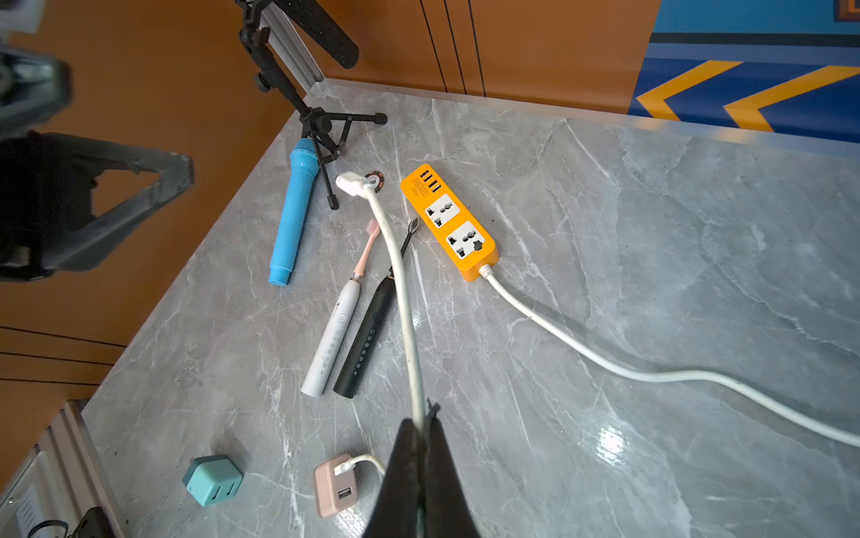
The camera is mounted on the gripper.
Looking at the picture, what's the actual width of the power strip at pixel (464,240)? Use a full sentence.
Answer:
Side to side, the width of the power strip at pixel (464,240) is about 4.9 cm.
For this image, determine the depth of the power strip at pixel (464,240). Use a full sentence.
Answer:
The z-distance from the camera to the power strip at pixel (464,240) is 34.4 cm.
